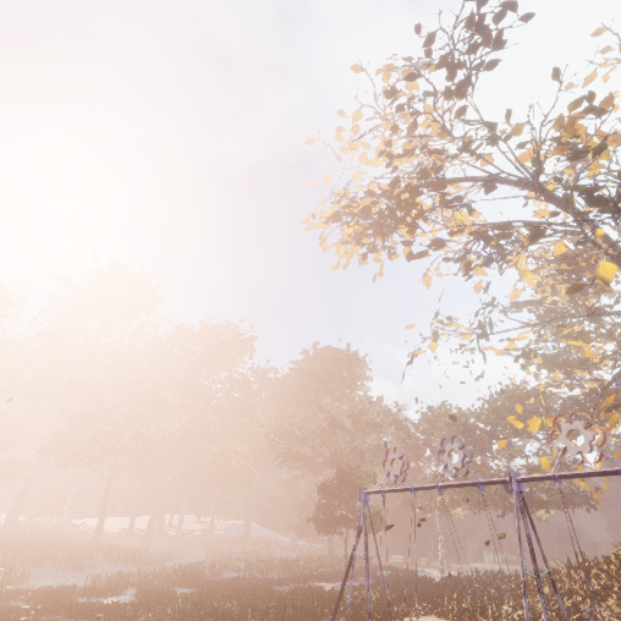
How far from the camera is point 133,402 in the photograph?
201ft

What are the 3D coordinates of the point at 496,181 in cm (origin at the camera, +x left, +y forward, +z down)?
(-972, 1976, -677)

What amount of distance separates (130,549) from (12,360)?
3019cm

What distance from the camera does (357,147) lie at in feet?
68.2

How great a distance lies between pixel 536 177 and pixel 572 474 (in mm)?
13927

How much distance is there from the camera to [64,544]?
1813 inches

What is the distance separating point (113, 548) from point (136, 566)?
4302mm

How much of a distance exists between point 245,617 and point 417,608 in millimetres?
9345

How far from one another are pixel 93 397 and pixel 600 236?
192 feet

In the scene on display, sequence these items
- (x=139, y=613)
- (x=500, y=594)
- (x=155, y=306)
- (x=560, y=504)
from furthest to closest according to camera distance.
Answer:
1. (x=155, y=306)
2. (x=560, y=504)
3. (x=500, y=594)
4. (x=139, y=613)

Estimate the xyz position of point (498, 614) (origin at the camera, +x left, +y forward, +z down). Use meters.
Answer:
(-9.00, 19.63, 14.41)

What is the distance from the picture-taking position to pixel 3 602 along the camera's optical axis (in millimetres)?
22647

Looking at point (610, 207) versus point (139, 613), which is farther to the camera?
point (139, 613)

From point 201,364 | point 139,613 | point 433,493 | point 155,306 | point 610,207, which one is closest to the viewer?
point 610,207

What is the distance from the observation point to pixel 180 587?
30.6 m

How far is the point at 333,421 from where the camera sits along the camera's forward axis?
158 ft

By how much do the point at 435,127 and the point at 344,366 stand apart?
42903mm

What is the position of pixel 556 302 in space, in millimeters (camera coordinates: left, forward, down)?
(-27424, 43050, -1028)

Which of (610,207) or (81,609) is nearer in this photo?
(610,207)

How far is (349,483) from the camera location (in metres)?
37.3

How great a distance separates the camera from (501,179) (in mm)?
19671

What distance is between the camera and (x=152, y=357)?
6522 cm

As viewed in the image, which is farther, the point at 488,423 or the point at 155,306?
the point at 155,306
